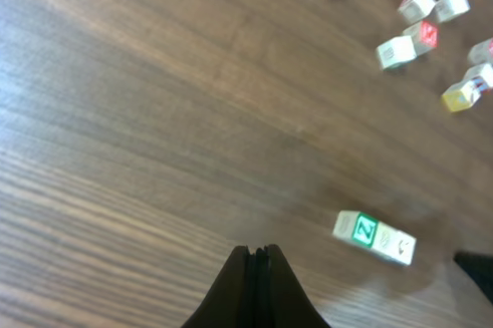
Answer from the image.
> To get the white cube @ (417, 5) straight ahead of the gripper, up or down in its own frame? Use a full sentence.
In gripper coordinates, the vertical direction toward the white cube @ (417, 5) is up.
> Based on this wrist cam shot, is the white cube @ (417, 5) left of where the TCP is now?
No
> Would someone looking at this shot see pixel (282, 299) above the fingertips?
No.
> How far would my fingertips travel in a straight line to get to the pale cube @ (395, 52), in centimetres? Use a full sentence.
The pale cube @ (395, 52) sits 37.3 cm from the gripper's fingertips.
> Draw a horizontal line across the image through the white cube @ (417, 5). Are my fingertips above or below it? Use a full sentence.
In the image, the fingertips are below the white cube @ (417, 5).
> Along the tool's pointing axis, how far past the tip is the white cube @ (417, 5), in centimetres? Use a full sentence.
The approach depth from the fingertips to the white cube @ (417, 5) is about 39.1 cm.
